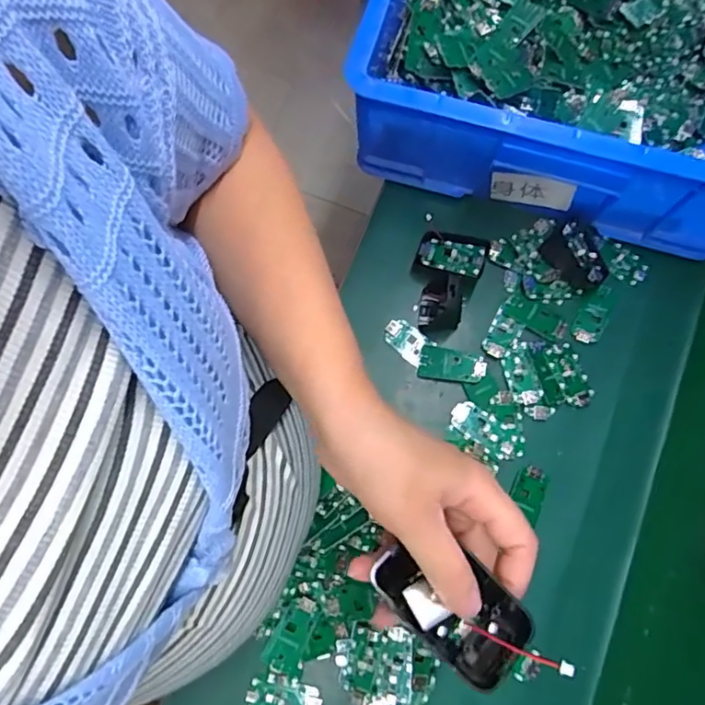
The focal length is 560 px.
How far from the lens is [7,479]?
0.17 m

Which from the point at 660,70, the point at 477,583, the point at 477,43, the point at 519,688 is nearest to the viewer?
the point at 477,583

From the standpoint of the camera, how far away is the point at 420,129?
0.51m

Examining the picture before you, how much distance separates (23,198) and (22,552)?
10.6 centimetres

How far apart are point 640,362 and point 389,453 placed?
412 millimetres

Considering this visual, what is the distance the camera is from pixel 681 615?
616mm

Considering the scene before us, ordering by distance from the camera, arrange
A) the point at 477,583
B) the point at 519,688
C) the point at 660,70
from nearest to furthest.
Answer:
the point at 477,583
the point at 519,688
the point at 660,70

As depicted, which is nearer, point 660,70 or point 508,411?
point 508,411

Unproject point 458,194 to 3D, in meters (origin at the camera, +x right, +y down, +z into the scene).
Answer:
(0.113, -0.168, 0.599)

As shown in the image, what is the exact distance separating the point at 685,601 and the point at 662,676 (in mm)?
82

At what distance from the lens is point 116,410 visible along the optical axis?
0.623 feet

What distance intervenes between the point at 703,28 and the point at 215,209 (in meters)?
0.61

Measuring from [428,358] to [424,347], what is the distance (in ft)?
0.04

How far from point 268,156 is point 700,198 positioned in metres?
0.39

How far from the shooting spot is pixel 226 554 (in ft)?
0.94

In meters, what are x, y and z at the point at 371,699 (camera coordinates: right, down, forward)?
(0.016, 0.296, 0.480)

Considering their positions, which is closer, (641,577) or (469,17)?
(469,17)

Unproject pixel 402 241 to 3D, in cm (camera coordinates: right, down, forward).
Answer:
(5.2, -11.5, 58.1)

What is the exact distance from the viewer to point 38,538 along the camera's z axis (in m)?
0.17

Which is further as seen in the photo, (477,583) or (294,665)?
(294,665)

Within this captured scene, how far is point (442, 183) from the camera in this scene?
1.945 ft

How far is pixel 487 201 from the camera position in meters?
0.59

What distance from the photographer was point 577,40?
0.62 meters
